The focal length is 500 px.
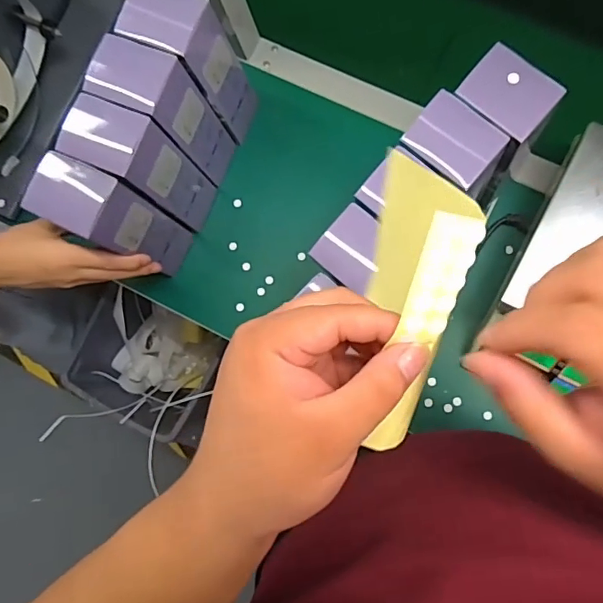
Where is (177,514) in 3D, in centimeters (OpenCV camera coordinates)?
(-5.7, 10.2, 24.2)

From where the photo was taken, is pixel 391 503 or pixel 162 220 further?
pixel 162 220

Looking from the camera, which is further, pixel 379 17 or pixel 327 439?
pixel 379 17

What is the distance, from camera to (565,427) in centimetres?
18.7

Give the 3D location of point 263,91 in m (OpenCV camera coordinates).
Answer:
(-0.047, -0.284, 0.718)

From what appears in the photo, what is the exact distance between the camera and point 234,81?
62.5cm

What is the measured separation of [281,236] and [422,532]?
46.9 cm

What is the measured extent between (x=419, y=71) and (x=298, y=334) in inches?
27.57

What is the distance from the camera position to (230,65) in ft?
1.992

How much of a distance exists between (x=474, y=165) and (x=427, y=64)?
0.388m

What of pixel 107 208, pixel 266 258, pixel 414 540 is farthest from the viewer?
pixel 266 258

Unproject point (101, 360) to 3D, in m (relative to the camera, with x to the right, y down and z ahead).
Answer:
(-0.386, 0.121, 1.035)

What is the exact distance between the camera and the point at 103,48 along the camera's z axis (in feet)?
1.793

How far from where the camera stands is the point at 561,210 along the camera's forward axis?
528 mm

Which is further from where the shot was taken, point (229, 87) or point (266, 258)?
point (266, 258)

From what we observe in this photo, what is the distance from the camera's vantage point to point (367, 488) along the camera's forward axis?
317 mm

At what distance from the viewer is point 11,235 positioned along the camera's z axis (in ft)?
1.825

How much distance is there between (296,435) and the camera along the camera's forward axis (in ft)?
0.688

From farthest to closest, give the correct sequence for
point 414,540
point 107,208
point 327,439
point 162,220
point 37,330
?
1. point 37,330
2. point 162,220
3. point 107,208
4. point 414,540
5. point 327,439

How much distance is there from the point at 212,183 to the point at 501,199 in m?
0.376

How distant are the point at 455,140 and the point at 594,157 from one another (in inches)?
6.81

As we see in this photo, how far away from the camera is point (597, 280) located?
17.2 centimetres

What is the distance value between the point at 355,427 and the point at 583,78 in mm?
662
